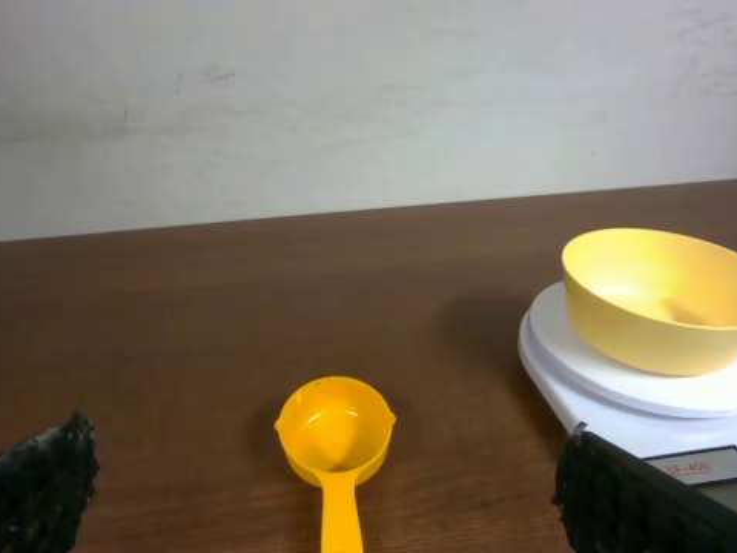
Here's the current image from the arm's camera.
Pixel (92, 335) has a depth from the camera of 41.0 centimetres.
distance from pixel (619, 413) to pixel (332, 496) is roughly 17.6 centimetres
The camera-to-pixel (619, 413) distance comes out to 30.3 centimetres.
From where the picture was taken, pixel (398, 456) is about 30.6 centimetres away.
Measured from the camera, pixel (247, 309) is 44.4 centimetres away.
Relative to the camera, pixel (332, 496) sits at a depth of 26.0 centimetres.
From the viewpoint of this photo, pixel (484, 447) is 31.2 centimetres away.
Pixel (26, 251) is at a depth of 55.1 centimetres.
